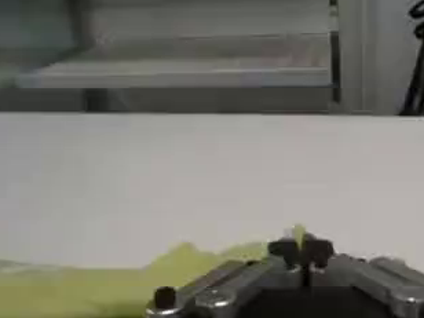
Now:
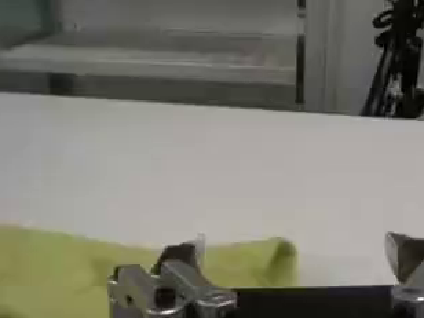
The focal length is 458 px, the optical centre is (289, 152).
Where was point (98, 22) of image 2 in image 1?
[129, 34]
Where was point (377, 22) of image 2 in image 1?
[415, 12]
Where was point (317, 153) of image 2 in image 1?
[365, 162]
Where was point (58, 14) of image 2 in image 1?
[90, 29]
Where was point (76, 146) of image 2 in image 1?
[107, 167]
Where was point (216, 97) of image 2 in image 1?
[251, 101]
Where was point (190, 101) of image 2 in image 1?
[225, 107]
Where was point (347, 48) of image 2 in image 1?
[384, 42]
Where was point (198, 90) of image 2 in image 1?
[233, 95]
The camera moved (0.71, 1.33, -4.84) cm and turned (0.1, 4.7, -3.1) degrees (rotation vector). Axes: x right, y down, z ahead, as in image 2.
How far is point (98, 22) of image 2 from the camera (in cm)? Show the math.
In image 1: (129, 34)
Lens distortion: small
Corrected for the turn = (129, 34) rotated by (-0.1, -4.7, 3.1) degrees = (93, 21)
Disparity in x = 93 - 98 = -5 px, too small to triangulate
Estimated depth ≈ 152.9 cm
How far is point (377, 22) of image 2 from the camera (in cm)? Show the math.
In image 1: (415, 12)
Lens distortion: small
Corrected for the turn = (415, 12) rotated by (-0.1, -4.7, 3.1) degrees = (383, 21)
Disparity in x = 383 - 377 = 6 px, too small to triangulate
Estimated depth ≈ 127.6 cm
